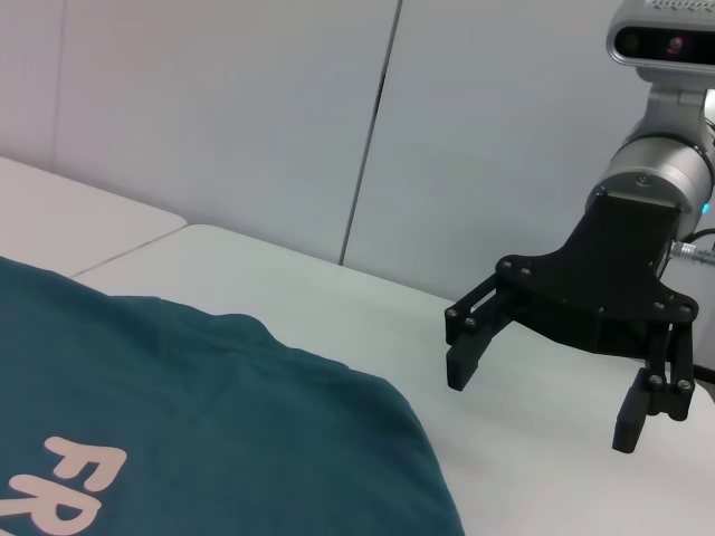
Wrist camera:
Input: From the camera's viewpoint, is pixel 697,476 closer in than pixel 325,91? (yes/no)
Output: yes
Input: How much more remote from the camera is pixel 485,223 than pixel 535,478?
Output: About 27.6 centimeters.
Input: whether pixel 463,441 is farther from the viewer than pixel 436,511
(yes/no)
Output: yes
Input: How far away from the viewer does pixel 467,248 sit?
Output: It's about 76.3 centimeters away.
Input: what's the real distance pixel 535,478 to pixel 436,511
Output: About 10.4 centimeters apart.
